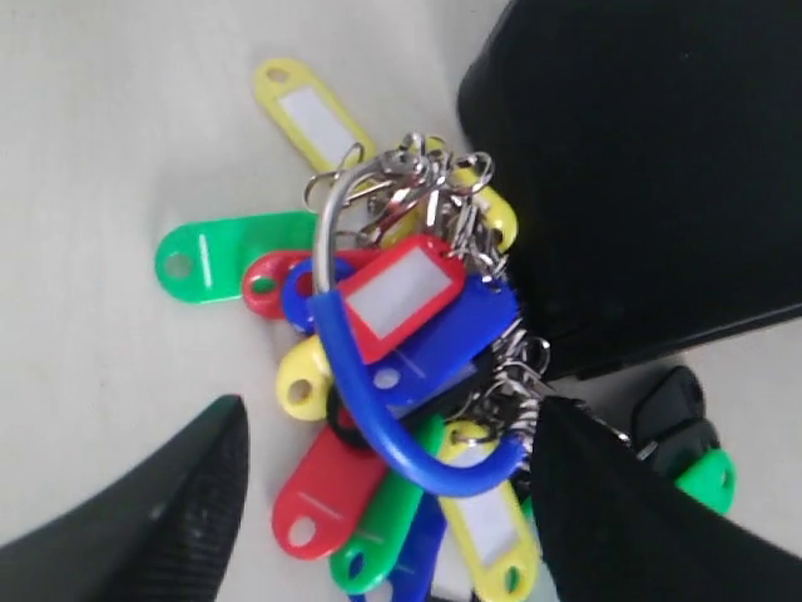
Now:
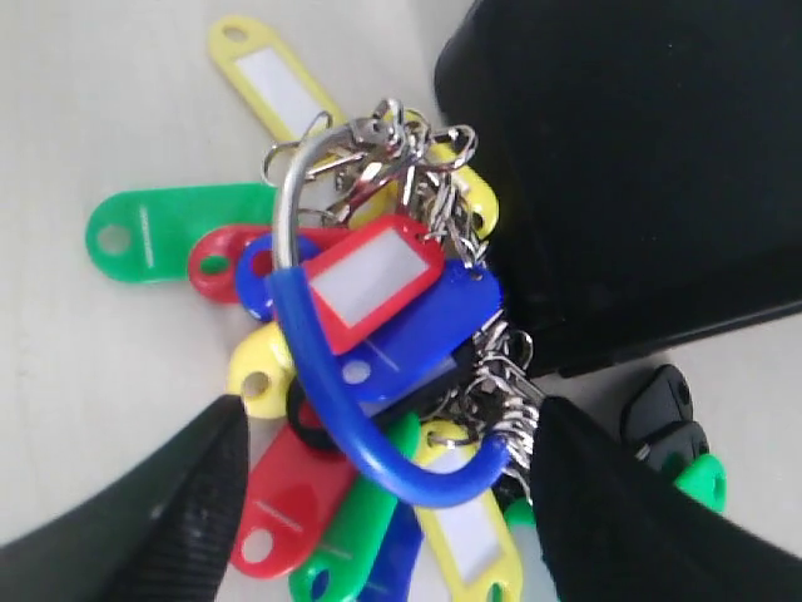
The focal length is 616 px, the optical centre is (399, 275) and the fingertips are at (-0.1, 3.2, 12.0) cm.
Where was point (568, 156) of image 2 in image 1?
[578, 174]
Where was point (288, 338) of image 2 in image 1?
[326, 349]
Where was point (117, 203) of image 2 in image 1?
[180, 234]
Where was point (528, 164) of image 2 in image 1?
[543, 183]
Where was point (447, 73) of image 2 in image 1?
[470, 97]
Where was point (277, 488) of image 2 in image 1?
[318, 481]
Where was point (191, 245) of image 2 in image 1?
[243, 269]
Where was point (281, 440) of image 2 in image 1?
[322, 439]
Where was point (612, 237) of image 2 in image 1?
[618, 250]
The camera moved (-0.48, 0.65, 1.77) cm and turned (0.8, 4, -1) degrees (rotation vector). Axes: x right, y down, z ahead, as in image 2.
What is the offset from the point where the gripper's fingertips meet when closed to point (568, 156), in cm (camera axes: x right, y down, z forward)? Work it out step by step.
Match in image 1: (578, 174)
Lens distortion: small
Corrected for the turn = (578, 174) rotated by (-0.8, -4, 1) degrees = (534, 187)
Parallax in x = 534 - 568 = -34 px
Pixels from centre = 534 - 399 = 135 px
Depth = (focal length * move right - pixels from centre * move ahead) / parallax = (616 * (-0.48) - 135 * 1.77) / (-34) = (-295.68 - 238.95) / (-34) = -534.63 / (-34) = 15.7 cm
Right of the camera = (x - centre x) * depth / focal length = (568 - 399) * 15.7 / 616 = 4.3 cm
Down from the camera = (y - centre y) * depth / focal length = (156 - 275) * 15.7 / 616 = -3.0 cm
From the fingertips = (right, down, depth) - fingertips = (4.3, -3.0, 15.7) - (-0.1, 3.2, 12.0) = (4.4, -6.2, 3.7) cm
If I closed now, would that point be between the fingertips? no
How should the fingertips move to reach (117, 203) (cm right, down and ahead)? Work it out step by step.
Match in image 1: (180, 234)
Lens distortion: small
Corrected for the turn = (180, 234) rotated by (-0.8, -4, 1) degrees = (131, 237)
Parallax in y = 237 - 203 = 34 px
Pixels from centre = 237 - 275 = -38 px
Depth = (focal length * move down - pixels from centre * move ahead) / parallax = (616 * 0.65 - (-38) * 1.77) / 34 = (400.4 - (-67.26)) / 34 = 467.66 / 34 = 13.8 cm
Right of the camera = (x - centre x) * depth / focal length = (117 - 399) * 13.8 / 616 = -6.3 cm
Down from the camera = (y - centre y) * depth / focal length = (203 - 275) * 13.8 / 616 = -1.6 cm
From the fingertips = (right, down, depth) - fingertips = (-6.3, -1.6, 13.8) - (-0.1, 3.2, 12.0) = (-6.2, -4.8, 1.8) cm
If I closed now, would that point be between the fingertips? no
